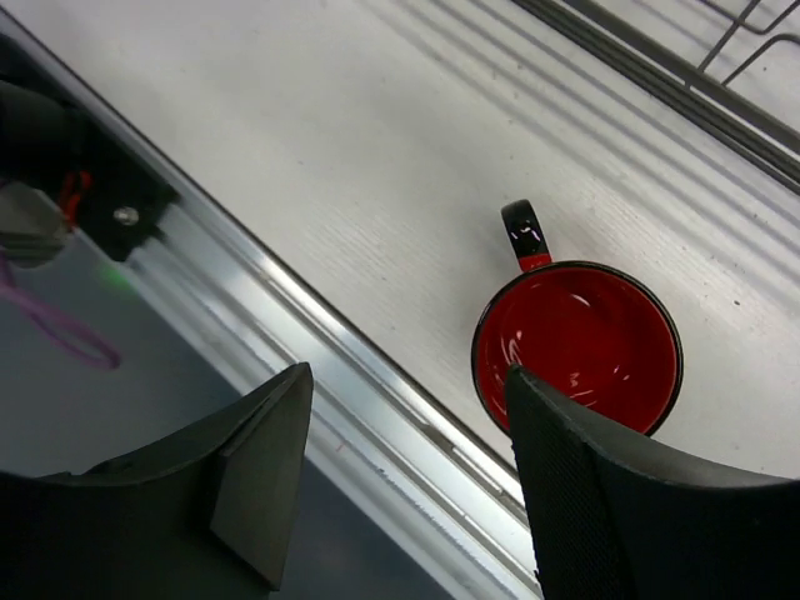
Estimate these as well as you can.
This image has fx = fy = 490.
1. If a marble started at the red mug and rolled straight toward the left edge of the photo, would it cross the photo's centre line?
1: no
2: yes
2
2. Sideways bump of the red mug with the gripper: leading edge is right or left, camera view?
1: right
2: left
1
